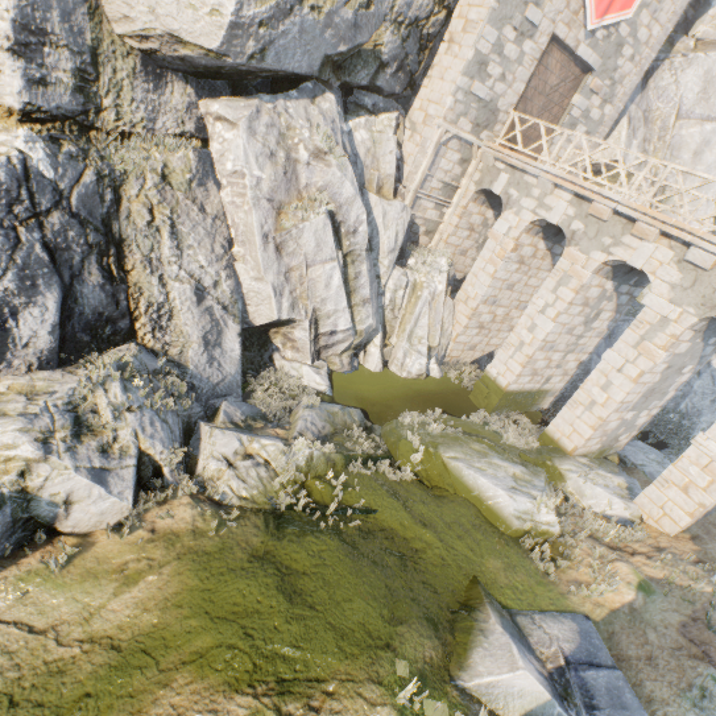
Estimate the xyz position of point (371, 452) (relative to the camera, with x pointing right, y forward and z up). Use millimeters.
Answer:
(337, 10954, -2412)

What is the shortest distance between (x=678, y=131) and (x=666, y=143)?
82 centimetres

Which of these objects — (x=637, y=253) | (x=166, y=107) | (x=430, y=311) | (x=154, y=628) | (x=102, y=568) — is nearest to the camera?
(x=154, y=628)

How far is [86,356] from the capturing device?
9008 mm

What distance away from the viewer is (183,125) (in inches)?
424

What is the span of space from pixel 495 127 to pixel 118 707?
18660 mm

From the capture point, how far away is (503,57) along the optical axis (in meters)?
14.1

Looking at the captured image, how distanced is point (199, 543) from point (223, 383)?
4.66 meters

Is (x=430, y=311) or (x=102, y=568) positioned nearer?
(x=102, y=568)

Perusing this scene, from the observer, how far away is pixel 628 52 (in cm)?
1633

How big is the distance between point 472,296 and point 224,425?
1063 centimetres

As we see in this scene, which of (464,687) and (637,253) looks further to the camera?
(637,253)

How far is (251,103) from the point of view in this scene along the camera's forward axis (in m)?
11.2

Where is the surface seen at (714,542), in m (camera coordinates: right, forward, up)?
(9.47, 11.46, -4.88)

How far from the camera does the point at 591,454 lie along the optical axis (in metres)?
14.2

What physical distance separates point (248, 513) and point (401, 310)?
32.9ft

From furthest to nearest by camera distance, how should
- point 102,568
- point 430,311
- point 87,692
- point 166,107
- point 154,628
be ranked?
point 430,311 > point 166,107 > point 102,568 > point 154,628 > point 87,692

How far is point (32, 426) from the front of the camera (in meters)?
6.92

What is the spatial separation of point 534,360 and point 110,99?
14348 millimetres

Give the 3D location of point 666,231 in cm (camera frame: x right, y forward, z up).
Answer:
(812, 1094, 335)

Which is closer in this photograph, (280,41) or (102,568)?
(102,568)

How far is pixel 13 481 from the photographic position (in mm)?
6728

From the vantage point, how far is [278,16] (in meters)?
10.0
